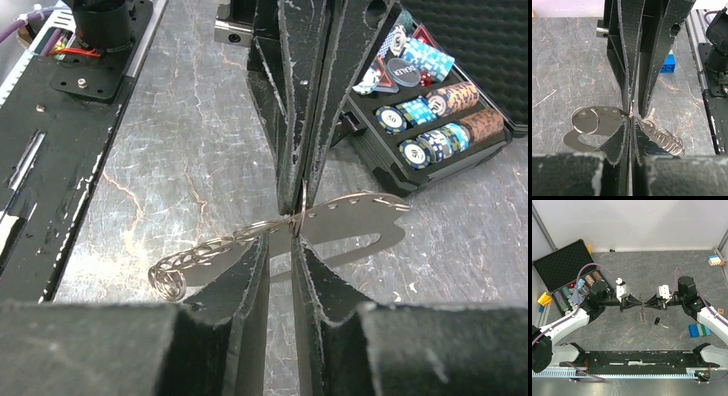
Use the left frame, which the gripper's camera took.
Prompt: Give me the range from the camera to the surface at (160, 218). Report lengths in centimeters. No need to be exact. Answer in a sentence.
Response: From the lens, the surface at (160, 218) is about 37 cm away.

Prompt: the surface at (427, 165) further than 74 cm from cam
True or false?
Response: False

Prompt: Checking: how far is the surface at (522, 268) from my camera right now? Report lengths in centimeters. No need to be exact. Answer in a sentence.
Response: The distance from the camera to the surface at (522, 268) is 42 cm.

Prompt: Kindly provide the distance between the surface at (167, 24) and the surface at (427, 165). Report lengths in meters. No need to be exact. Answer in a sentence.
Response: The direct distance between the surface at (167, 24) and the surface at (427, 165) works out to 0.40 m.

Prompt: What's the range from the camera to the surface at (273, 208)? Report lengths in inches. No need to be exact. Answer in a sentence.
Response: The surface at (273, 208) appears at a camera distance of 16 in.

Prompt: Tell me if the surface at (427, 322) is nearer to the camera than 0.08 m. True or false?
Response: True

